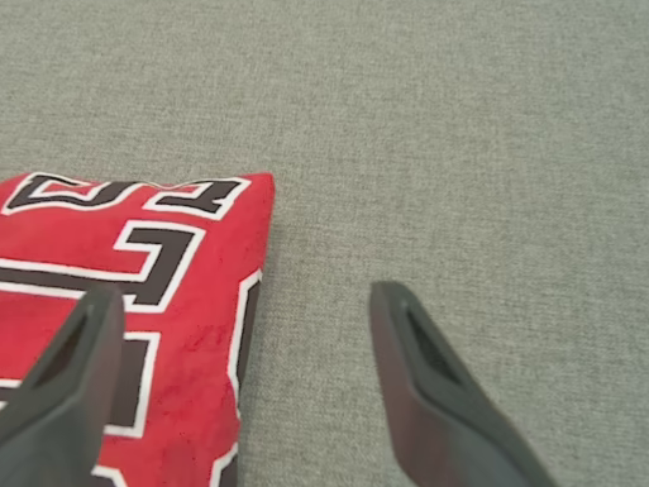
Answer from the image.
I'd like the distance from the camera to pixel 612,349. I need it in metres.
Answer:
0.194 metres.
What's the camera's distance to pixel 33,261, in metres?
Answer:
0.177 metres.
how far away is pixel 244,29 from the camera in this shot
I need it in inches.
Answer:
10.8 inches.
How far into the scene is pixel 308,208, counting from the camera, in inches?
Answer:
8.5 inches.
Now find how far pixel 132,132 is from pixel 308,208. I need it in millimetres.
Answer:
77 millimetres.
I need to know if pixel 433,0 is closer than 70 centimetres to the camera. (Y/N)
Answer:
Y.
